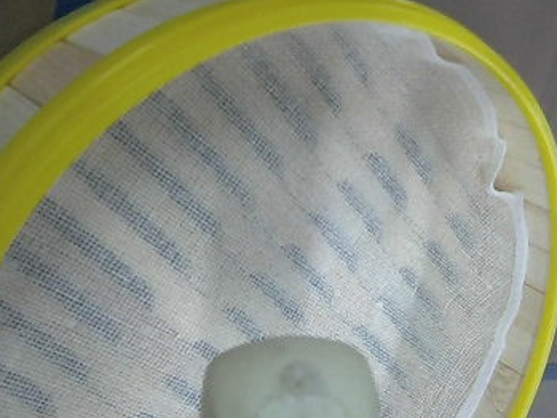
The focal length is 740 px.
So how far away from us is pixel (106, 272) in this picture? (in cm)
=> Approx. 20.8 cm
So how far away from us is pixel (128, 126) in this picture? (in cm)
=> Approx. 19.9 cm
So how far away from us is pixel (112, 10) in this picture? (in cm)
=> Approx. 19.9 cm
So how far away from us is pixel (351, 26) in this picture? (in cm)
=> Approx. 21.8 cm
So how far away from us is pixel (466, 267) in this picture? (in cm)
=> Approx. 28.1 cm
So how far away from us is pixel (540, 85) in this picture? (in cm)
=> Approx. 32.6 cm
